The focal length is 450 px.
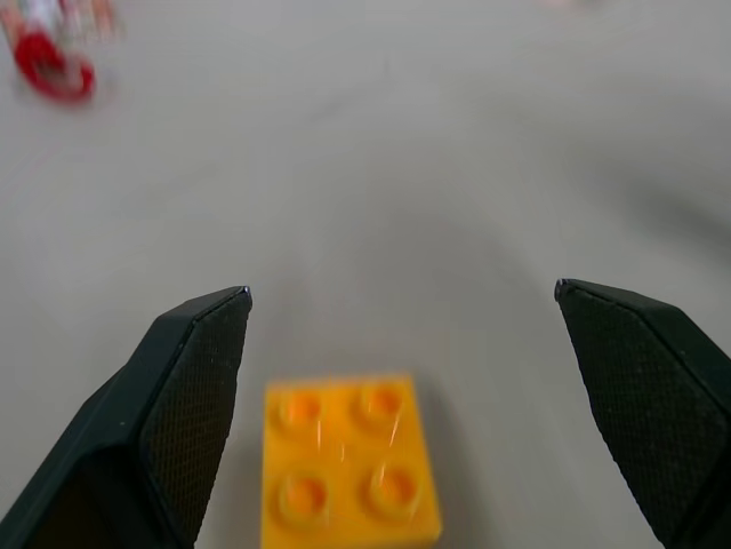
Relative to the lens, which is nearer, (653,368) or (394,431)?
(653,368)

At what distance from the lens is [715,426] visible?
0.187 ft

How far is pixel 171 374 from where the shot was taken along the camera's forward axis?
63mm

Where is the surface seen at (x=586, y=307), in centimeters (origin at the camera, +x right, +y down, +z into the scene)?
(4.4, 0.6, 9.0)

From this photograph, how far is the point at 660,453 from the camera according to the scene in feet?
0.22

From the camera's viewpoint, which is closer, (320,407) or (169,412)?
(169,412)

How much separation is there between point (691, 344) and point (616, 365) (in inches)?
0.56

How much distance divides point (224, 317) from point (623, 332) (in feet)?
0.24

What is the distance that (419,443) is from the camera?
4.15 inches

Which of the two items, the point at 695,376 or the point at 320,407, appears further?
the point at 320,407

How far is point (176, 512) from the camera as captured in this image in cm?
6.2

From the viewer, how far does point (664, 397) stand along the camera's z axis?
0.216 ft

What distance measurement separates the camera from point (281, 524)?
0.297 feet

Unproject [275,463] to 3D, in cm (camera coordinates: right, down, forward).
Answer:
(-2.0, 4.1, 9.8)

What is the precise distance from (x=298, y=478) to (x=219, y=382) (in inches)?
1.19

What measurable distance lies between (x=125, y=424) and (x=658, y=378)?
0.247ft

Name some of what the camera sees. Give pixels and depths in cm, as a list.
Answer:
- block [348, 463]: 10.0 cm

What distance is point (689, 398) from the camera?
61 millimetres
